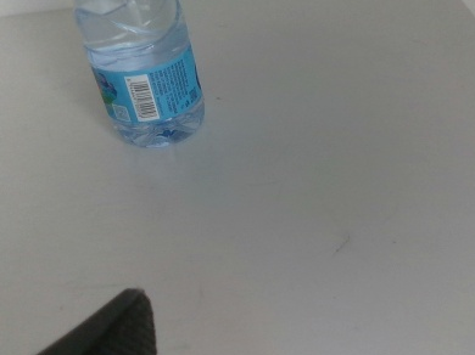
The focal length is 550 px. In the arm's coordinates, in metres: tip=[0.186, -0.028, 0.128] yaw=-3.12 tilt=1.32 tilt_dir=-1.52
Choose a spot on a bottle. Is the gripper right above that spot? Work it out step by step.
Bottle: at (128, 15)
Going straight down, the gripper lands: below the picture
Gap right in the picture ≈ -0.104 m
Gap up in the picture ≈ 0.245 m
Picture right, in the arm's axes = (cos(yaw), sin(yaw)) = (cos(-3.12), sin(-3.12)) = (-1.000, -0.022)
Picture up, in the arm's axes = (-sin(yaw), cos(yaw)) = (0.022, -1.000)
Move = gap right · picture right + gap up · picture up = -0.104 · (-1.000, -0.022) + 0.245 · (0.022, -1.000) = (0.109, -0.243) m
New position = tip + move = (0.186, -0.028) + (0.109, -0.243) = (0.295, -0.271) m
Length of the move = √(0.109² + (-0.243)²) = 0.266 m
Lined up (within 0.02 m)? 0.266 ≥ 0.02, so no
